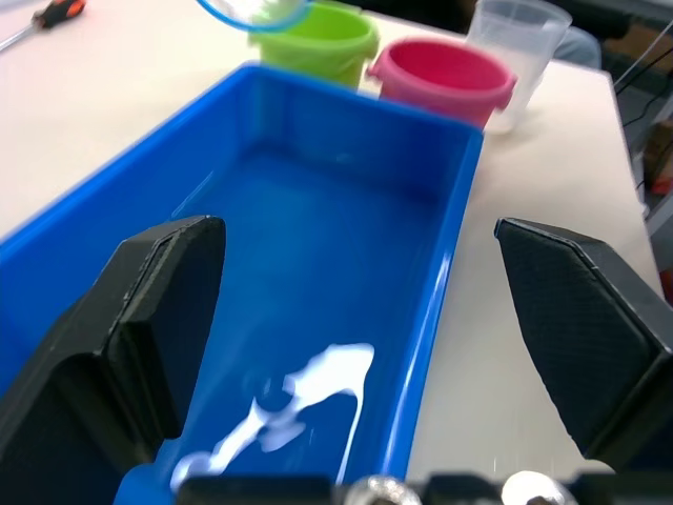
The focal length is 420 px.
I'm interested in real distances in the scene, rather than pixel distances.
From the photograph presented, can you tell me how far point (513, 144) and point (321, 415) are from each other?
347mm

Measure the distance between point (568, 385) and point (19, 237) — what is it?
0.216 meters

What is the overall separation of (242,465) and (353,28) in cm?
38.0

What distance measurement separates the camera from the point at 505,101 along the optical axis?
1.190 feet

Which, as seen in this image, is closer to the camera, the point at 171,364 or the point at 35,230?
the point at 171,364

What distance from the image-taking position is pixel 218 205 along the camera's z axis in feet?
0.986

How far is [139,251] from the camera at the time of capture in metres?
0.068

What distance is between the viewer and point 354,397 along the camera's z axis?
8.30 inches

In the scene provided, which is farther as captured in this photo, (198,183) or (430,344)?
(198,183)

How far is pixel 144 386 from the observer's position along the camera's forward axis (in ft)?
0.205

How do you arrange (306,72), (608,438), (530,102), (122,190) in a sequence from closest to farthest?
(608,438), (122,190), (306,72), (530,102)

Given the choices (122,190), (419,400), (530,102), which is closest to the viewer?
(419,400)

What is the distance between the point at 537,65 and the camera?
0.420m

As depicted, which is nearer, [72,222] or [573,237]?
[573,237]

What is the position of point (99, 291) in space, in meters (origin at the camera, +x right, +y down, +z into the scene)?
(-0.034, 0.006, 0.060)

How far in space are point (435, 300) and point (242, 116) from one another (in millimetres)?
228

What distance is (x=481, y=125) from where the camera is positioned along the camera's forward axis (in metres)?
0.362

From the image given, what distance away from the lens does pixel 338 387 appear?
0.700ft

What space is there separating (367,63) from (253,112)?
15.9 centimetres

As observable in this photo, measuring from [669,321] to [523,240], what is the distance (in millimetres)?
33

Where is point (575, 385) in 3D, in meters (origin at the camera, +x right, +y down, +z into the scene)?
(0.041, 0.023, 0.070)

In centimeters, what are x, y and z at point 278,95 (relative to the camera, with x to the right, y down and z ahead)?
(-4.5, -12.7, 33.5)

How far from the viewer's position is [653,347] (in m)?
0.056
